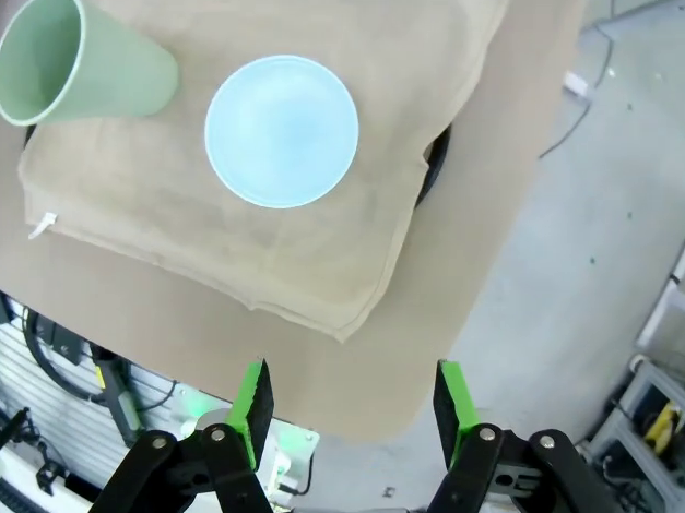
(1) Tell me how far into the scene pixel (500, 222) sits, measured from the camera.
Solution: Depth: 34.8 cm.
(2) 66 cm: is pixel (397, 136) farther than that from the camera? Answer yes or no.
Solution: No.
(3) depth from camera for pixel (386, 74)
Solution: About 31.3 cm.
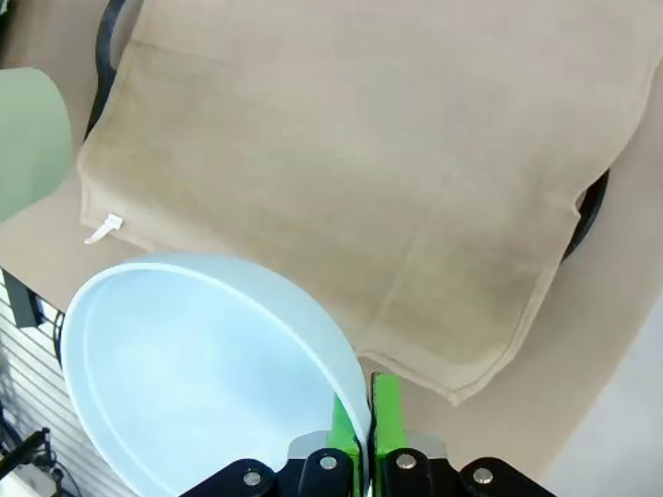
(4) Tell me how far into the scene pixel (243, 240) sits, measured from the camera.
Solution: Depth: 39.9 cm.
(5) 70 cm: is pixel (41, 27) farther than that from the camera? Answer yes or no.
Solution: No.
(6) depth from camera for pixel (204, 236)
Solution: About 40.5 cm.
